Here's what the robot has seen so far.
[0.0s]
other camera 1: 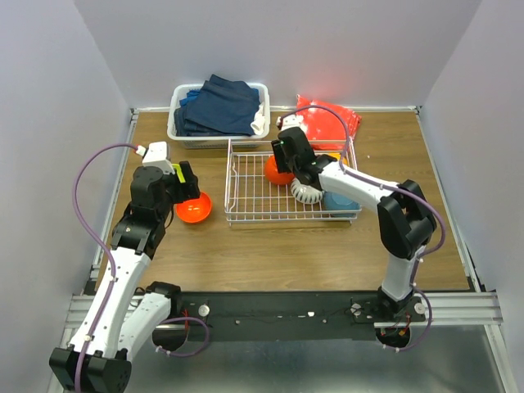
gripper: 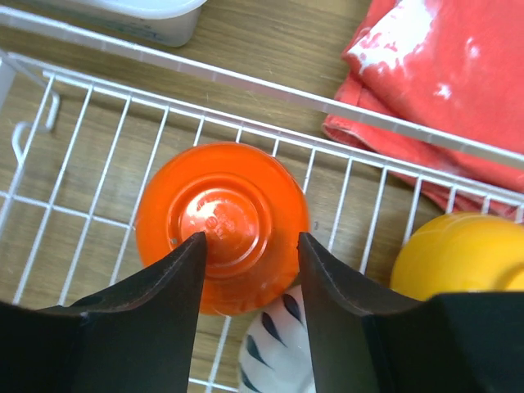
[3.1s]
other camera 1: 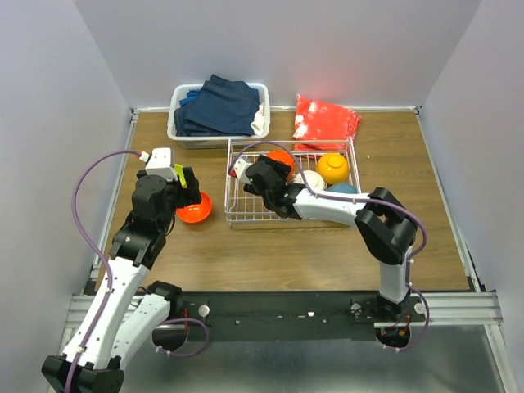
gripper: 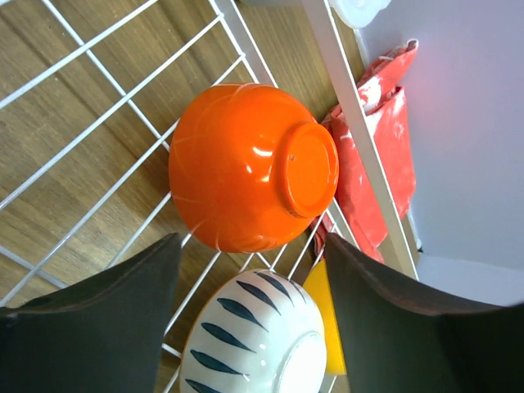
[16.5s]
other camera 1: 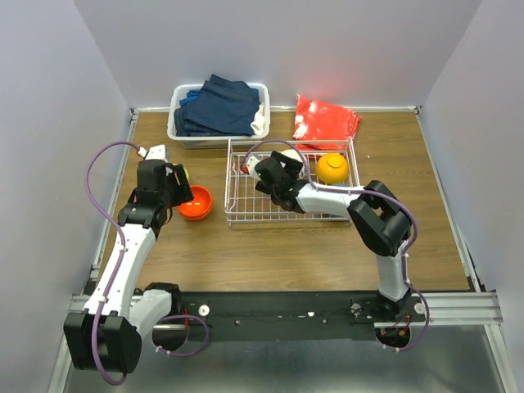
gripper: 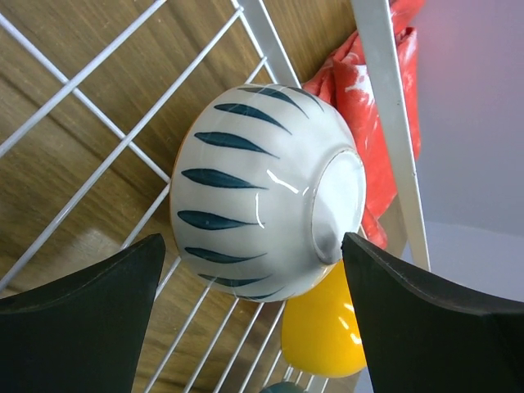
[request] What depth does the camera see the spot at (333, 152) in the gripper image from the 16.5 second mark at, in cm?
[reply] It's 13.5 cm away.
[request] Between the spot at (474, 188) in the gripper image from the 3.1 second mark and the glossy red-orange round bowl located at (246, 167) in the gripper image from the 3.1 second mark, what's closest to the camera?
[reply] I'd say the glossy red-orange round bowl located at (246, 167) in the gripper image from the 3.1 second mark.
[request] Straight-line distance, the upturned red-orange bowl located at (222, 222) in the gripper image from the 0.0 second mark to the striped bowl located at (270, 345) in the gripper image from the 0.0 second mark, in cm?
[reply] Around 7.5 cm, point to point.
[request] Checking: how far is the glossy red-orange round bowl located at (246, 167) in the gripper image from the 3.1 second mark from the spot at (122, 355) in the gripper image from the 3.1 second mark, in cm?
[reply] About 9.4 cm.
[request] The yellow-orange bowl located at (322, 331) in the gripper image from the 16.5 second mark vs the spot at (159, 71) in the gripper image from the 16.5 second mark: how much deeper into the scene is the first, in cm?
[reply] Around 4.1 cm deeper.
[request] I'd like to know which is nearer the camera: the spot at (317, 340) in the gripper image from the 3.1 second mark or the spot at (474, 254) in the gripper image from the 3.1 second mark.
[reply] The nearer one is the spot at (317, 340) in the gripper image from the 3.1 second mark.
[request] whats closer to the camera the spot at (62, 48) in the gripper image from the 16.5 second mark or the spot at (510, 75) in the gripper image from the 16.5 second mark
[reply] Pretty sure it's the spot at (62, 48) in the gripper image from the 16.5 second mark.
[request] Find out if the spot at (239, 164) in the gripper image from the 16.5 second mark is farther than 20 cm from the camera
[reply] Nope.
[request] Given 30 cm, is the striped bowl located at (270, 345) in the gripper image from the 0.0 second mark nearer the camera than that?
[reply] Yep.
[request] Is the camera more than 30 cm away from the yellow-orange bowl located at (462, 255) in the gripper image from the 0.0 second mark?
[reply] Nope.
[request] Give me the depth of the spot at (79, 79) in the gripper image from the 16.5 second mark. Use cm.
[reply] The spot at (79, 79) in the gripper image from the 16.5 second mark sits about 10.2 cm away.
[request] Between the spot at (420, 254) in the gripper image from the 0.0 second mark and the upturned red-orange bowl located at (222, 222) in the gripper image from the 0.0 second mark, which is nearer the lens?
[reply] The upturned red-orange bowl located at (222, 222) in the gripper image from the 0.0 second mark sits closer.
